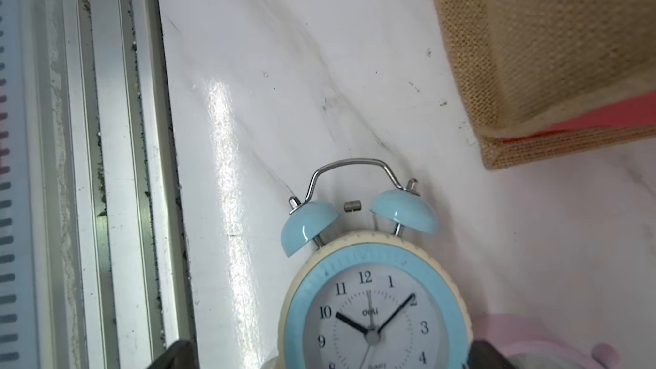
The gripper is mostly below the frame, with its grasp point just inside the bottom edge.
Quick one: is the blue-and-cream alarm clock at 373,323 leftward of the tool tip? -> No
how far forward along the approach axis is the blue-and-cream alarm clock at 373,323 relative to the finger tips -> 4.0 cm.
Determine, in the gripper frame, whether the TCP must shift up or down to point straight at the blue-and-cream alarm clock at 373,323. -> Down.
